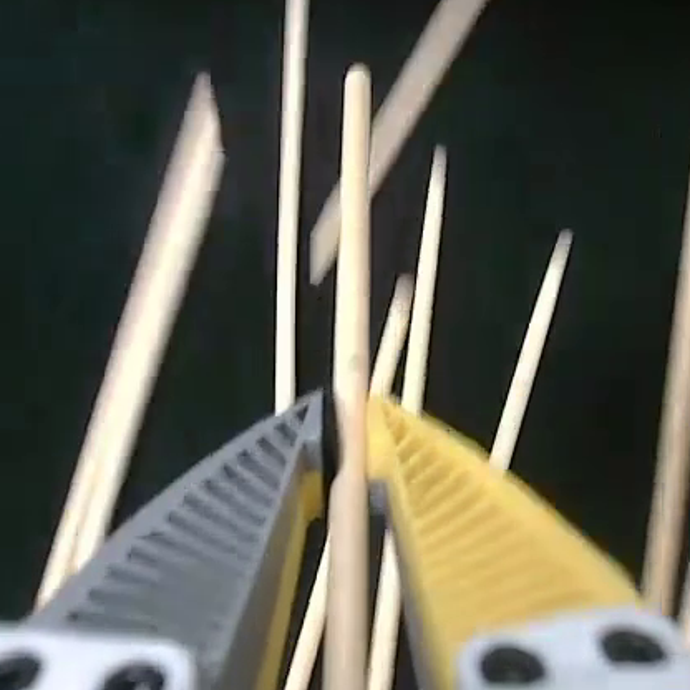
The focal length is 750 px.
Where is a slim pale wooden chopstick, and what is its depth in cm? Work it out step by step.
Location: (194, 168)
Edge pixels: (114, 338), (162, 352)
Apparent span = √((162 − 114)² + (352 − 338)²) = 50 px
Physical span ≈ 1.5 cm
Depth = focal length × physical span / apparent span = 750 × 1.5 / 50 = 22.5 cm
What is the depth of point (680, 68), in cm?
26.0
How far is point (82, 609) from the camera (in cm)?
8.1
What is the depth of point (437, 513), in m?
0.100
